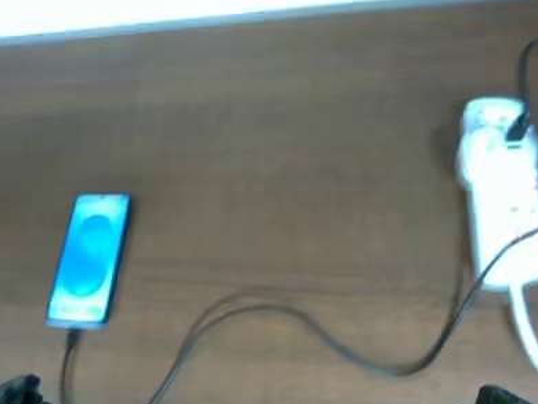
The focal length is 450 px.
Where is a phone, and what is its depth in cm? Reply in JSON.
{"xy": [85, 284], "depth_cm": 51.6}
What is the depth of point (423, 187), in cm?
50.3
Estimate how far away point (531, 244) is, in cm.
43.8
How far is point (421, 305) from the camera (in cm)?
45.6
